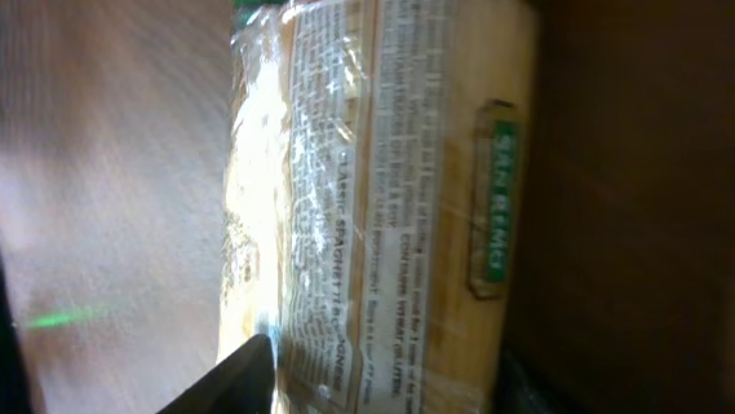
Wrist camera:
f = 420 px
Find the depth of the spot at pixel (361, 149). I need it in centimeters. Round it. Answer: approximately 7 centimeters
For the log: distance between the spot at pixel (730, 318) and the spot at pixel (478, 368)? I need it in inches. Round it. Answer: approximately 2 inches
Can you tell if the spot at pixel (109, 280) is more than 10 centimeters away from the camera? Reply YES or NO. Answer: YES
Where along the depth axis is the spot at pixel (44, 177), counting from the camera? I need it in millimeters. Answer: approximately 325 millimeters
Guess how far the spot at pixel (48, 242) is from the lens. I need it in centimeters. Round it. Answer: approximately 32 centimeters
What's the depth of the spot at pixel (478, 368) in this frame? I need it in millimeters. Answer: approximately 76 millimeters
